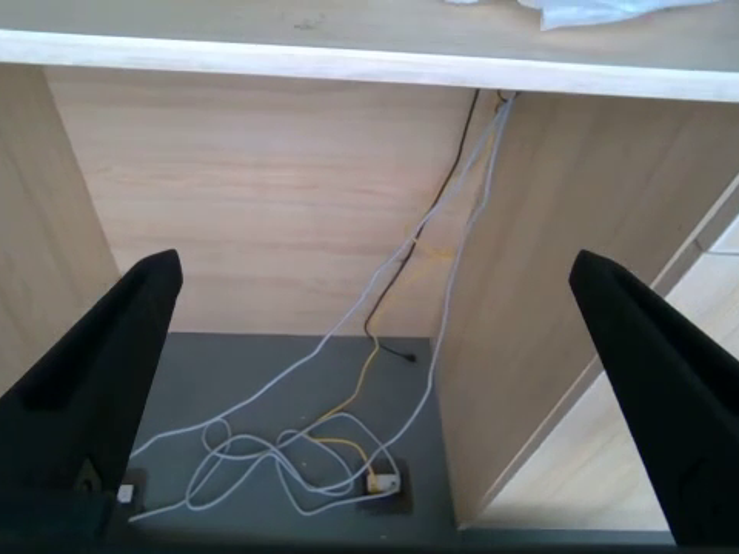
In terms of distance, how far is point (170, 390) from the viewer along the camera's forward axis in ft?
3.926

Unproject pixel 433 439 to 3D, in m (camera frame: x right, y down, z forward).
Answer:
(0.145, 0.368, 1.186)

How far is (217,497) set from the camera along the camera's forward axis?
1.063 m

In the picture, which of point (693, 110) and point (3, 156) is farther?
point (3, 156)

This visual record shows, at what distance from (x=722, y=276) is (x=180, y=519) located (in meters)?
1.014

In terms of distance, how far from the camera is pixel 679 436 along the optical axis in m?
0.091

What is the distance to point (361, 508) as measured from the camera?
1.081 meters

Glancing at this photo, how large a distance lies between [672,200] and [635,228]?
2.22 inches

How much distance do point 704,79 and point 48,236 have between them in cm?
88.4

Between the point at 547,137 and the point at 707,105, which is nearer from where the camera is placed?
the point at 707,105

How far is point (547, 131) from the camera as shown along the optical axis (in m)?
0.750

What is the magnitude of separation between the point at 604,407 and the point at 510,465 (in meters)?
0.242

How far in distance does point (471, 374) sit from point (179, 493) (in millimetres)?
648

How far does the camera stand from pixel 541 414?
2.405 ft

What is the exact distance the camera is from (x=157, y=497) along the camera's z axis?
1049 millimetres

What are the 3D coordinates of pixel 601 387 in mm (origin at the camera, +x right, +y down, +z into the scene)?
(268, 128, 617)

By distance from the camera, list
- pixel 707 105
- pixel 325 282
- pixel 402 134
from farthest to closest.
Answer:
pixel 325 282, pixel 402 134, pixel 707 105

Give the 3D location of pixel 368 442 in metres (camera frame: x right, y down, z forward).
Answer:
(-0.001, 0.371, 1.165)

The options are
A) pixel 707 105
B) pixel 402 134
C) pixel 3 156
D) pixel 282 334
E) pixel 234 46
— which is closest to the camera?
pixel 234 46

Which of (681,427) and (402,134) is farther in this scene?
(402,134)

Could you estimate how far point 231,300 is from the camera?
1.224 metres

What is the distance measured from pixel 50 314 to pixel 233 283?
1.334ft

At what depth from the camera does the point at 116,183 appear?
3.160ft
